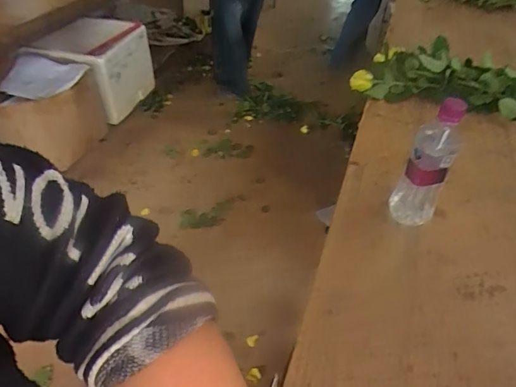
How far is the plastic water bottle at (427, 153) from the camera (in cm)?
58.5
